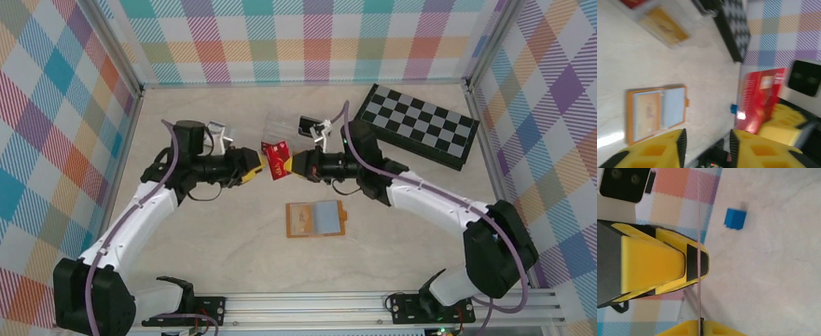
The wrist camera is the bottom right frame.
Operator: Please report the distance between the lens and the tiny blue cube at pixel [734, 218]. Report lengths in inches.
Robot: Roughly 18in from the viewpoint.
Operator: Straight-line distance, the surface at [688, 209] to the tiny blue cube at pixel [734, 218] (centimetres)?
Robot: I get 24cm.
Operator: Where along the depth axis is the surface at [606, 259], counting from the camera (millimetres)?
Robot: I'd estimate 131mm.
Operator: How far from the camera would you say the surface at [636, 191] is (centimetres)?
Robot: That's 19cm.
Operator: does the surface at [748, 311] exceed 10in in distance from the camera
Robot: Yes
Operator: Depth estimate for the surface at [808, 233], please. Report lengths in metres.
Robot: 0.32m, roughly.
